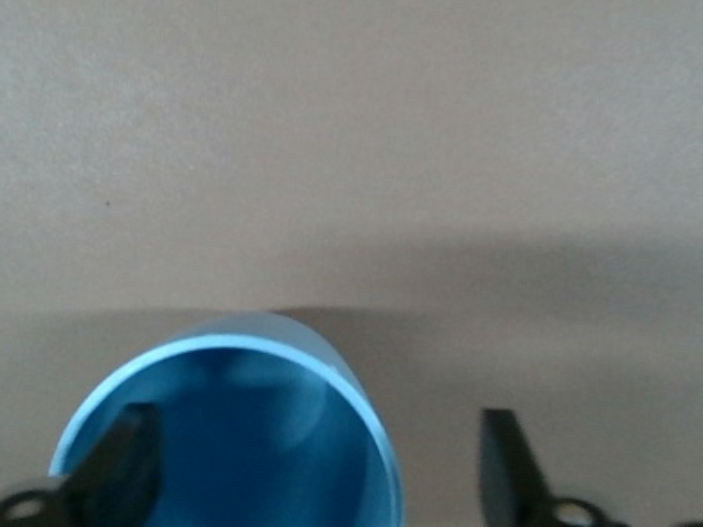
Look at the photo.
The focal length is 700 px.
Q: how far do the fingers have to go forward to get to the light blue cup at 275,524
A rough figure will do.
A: 2 in
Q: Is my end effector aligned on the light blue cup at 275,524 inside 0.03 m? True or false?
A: false
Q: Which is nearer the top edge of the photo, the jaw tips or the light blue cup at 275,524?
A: the jaw tips
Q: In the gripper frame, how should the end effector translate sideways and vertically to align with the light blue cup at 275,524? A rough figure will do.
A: left: 1 in; down: 2 in
